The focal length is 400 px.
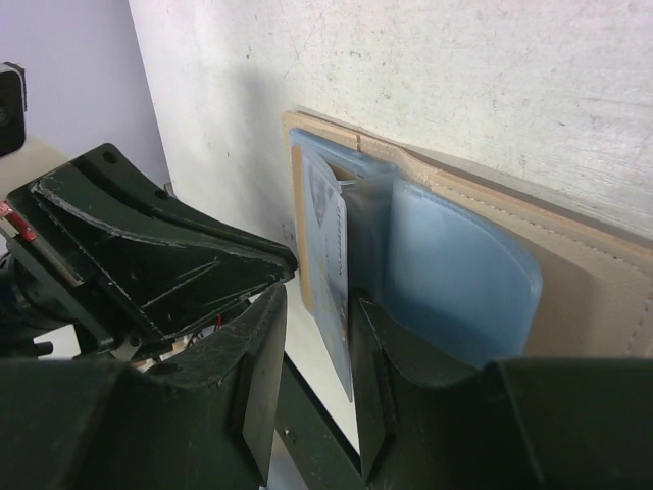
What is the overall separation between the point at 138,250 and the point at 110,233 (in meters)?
0.015

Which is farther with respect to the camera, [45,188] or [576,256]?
[45,188]

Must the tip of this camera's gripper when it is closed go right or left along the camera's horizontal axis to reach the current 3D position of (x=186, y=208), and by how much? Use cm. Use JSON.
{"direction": "left", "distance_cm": 7.1}

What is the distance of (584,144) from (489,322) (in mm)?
50

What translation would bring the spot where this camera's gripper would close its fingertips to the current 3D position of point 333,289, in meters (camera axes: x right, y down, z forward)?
(0.006, -0.001, 0.005)

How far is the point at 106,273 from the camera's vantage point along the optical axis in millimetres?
198

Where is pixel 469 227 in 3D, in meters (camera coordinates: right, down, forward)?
(0.039, -0.004, 0.107)

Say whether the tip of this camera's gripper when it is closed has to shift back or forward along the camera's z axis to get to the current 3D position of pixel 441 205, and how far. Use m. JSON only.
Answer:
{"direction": "back", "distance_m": 0.035}

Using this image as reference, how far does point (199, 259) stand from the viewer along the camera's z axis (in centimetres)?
20.4

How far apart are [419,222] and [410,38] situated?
53 mm

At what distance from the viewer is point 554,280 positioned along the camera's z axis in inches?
3.71

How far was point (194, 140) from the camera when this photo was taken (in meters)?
0.394

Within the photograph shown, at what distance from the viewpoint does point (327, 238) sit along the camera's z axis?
0.488 ft

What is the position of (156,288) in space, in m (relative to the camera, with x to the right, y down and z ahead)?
(-0.088, 0.023, 0.210)

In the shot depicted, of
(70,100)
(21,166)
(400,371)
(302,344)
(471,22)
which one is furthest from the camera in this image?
(70,100)

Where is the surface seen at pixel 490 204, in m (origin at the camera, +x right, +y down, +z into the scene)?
(0.043, -0.010, 0.105)

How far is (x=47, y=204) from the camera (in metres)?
0.183

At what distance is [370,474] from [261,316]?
1.80 inches

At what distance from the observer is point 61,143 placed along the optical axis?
1.936ft

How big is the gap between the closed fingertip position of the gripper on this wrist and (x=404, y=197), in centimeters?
4.9

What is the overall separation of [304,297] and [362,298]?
94 mm

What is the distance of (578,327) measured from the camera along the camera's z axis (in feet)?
0.303

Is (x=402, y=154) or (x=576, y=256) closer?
(x=576, y=256)

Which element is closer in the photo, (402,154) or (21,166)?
(402,154)

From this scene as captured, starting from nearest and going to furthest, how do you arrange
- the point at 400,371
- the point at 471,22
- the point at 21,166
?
1. the point at 400,371
2. the point at 471,22
3. the point at 21,166

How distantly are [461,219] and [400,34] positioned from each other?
2.24 inches

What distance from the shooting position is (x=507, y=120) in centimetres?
9.4
